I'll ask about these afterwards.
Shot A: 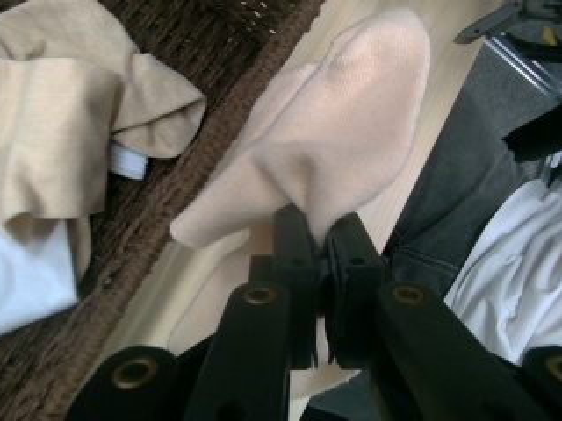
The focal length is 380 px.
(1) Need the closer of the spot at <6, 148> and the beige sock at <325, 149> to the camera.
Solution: the beige sock at <325, 149>
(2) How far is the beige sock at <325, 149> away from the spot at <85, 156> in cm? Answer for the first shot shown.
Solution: 14.9 cm
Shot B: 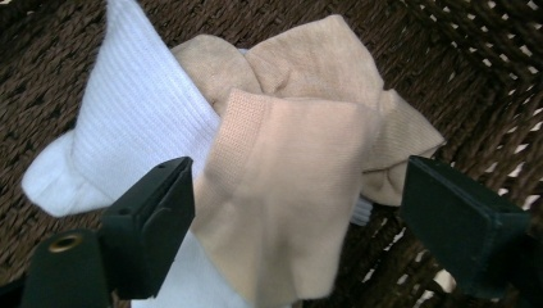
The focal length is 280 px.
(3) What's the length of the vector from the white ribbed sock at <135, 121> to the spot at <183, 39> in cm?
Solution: 6.8 cm
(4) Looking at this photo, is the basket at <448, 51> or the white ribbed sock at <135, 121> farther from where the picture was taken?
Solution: the basket
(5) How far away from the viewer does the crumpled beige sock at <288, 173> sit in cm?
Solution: 11.2 cm
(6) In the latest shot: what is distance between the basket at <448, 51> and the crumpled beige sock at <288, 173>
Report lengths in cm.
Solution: 14.9 cm
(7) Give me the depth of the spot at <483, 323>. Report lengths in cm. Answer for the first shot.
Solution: 35.8 cm
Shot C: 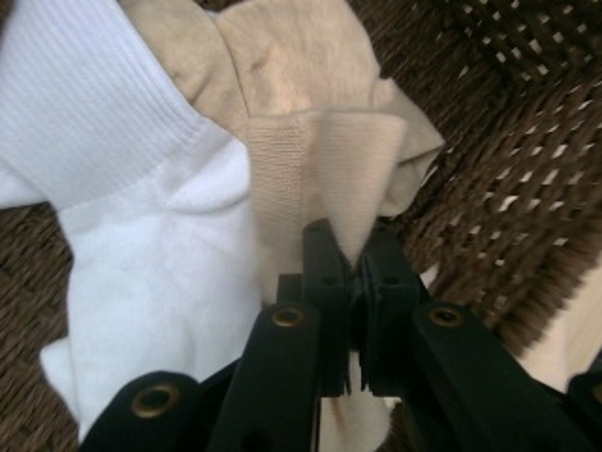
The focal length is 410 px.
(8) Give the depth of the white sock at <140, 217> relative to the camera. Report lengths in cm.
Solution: 17.1 cm
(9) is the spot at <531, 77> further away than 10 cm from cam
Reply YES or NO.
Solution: YES
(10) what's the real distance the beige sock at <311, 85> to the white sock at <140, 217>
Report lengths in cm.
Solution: 9.3 cm
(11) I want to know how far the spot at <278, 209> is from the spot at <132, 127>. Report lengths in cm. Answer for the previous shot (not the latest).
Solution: 7.6 cm
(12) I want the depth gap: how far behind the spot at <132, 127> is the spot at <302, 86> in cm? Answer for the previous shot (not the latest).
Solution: 2.5 cm
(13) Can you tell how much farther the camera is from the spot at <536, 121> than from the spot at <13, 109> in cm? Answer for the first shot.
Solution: 33.5 cm
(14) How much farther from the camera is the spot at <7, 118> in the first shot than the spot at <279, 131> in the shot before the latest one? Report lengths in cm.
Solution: 6.8 cm
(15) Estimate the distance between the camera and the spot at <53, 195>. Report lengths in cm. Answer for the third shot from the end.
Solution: 18.4 cm
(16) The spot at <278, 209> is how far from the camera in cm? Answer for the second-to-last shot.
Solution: 11.0 cm
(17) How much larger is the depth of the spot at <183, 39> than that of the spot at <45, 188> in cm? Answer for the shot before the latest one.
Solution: 2.7 cm
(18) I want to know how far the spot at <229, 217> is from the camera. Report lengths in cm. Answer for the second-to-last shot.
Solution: 12.7 cm
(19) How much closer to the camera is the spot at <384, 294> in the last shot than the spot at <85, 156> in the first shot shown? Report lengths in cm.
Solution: 11.3 cm
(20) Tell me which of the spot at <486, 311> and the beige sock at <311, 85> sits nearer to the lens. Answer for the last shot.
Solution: the spot at <486, 311>
